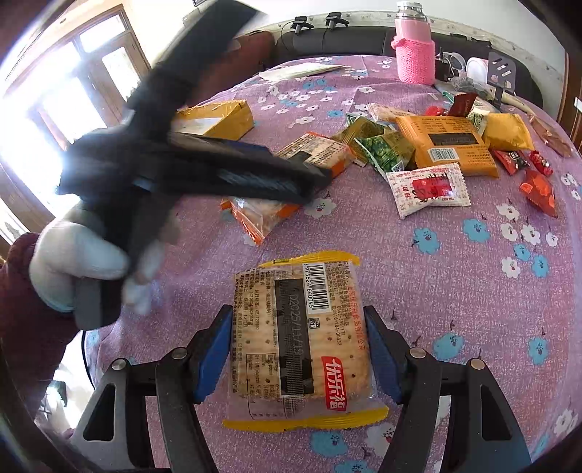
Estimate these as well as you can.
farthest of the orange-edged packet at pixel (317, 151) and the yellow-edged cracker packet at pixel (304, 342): the orange-edged packet
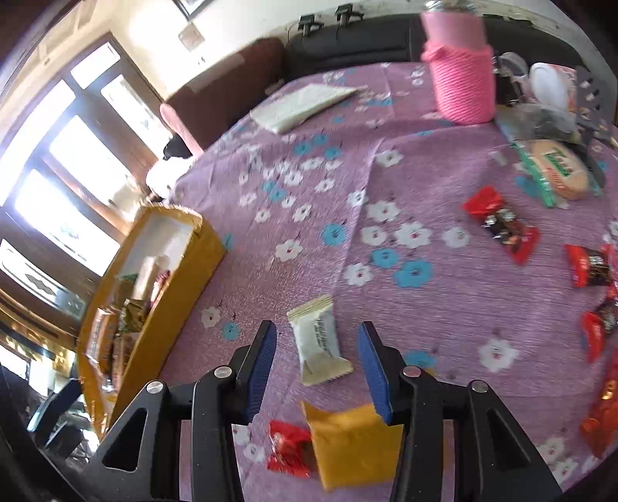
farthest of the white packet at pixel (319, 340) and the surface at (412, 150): the surface at (412, 150)
